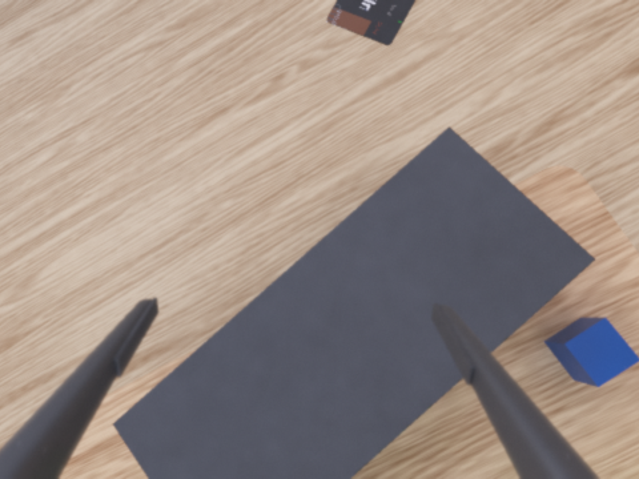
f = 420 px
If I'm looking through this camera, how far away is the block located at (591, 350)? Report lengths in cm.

23.9 cm

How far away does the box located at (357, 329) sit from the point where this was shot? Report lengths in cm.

21.1 cm

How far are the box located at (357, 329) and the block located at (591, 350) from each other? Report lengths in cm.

13.3 cm

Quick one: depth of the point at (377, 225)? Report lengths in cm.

22.0 cm

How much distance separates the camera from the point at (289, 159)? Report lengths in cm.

30.3 cm

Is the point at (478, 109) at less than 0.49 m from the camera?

yep

